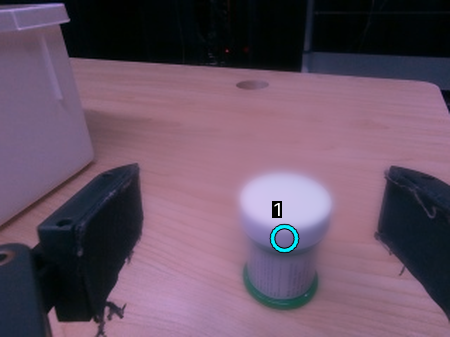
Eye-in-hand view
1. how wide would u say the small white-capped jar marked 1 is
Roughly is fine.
about 3 cm
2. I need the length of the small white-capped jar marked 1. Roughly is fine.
about 7 cm
